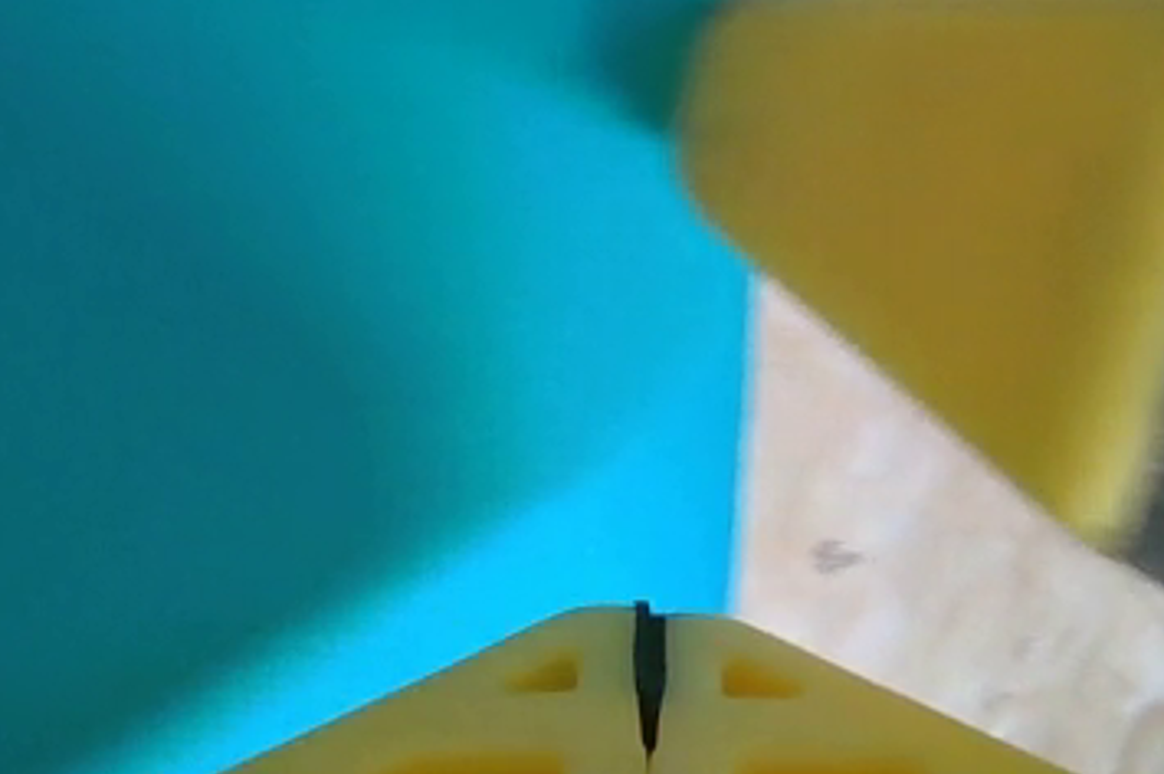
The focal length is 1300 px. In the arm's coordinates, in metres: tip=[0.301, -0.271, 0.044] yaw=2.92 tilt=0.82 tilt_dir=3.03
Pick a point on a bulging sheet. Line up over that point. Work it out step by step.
Bulging sheet: at (172, 70)
Spot straight below the gripper: (404, 518)
Offset right in the picture: about -0.016 m
Offset up in the picture: about 0.044 m
Picture right, in the arm's axes = (cos(yaw), sin(yaw)) = (cos(2.92), sin(2.92)) = (-0.976, 0.220)
Picture up, in the arm's axes = (-sin(yaw), cos(yaw)) = (-0.220, -0.976)
Move = offset right * picture right + offset up * picture up = -0.016 * (-0.976, 0.220) + 0.044 * (-0.220, -0.976) = (0.006, -0.046) m
Goal = tip + move = (0.301, -0.271) + (0.006, -0.046) = (0.307, -0.317) m
Length of the move = sqrt(0.006^2 + (-0.046)^2) = 0.046 m
Lined up before the move (within 0.02 m)? 0.046 >= 0.02, so no
